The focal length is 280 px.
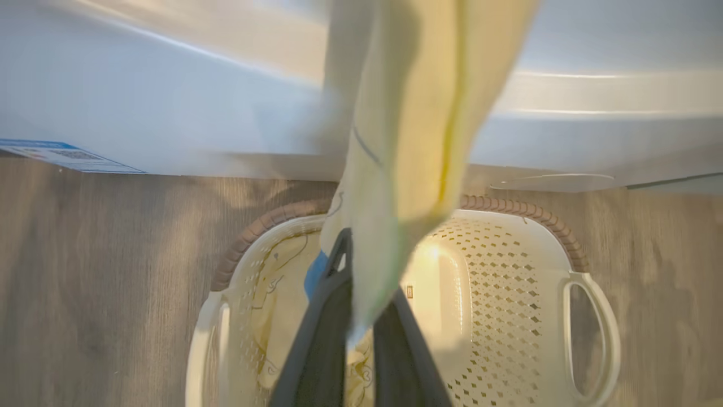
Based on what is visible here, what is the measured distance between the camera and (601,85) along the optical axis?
0.408 ft

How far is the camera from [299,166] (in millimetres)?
258

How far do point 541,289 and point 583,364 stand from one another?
1.045ft

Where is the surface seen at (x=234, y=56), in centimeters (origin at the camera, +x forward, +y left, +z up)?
(9.7, 4.5, 5.0)

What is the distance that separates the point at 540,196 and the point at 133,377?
57.4 cm

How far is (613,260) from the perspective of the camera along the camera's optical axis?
460 mm

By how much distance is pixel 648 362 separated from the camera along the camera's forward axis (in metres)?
0.47

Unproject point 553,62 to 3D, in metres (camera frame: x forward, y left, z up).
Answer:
(0.119, -0.086, 0.060)

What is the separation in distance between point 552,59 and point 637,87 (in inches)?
1.87

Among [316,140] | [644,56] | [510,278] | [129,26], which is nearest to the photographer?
[129,26]

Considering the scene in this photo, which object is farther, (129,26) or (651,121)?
(651,121)

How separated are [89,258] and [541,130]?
1.393ft

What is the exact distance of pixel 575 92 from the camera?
0.13 m

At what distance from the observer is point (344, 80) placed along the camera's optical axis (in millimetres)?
117

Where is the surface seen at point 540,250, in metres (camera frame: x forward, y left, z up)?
(0.232, -0.154, -0.045)

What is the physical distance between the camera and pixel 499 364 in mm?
267

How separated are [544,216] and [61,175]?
47.7cm

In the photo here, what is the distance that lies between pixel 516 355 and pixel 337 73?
11.41 inches

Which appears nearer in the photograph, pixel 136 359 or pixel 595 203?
pixel 136 359

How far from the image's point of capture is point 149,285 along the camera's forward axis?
11.62 inches

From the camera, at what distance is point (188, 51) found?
0.09 m

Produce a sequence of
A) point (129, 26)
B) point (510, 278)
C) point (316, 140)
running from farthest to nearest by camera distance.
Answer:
point (510, 278) > point (316, 140) > point (129, 26)

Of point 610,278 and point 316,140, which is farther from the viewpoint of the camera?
point 610,278
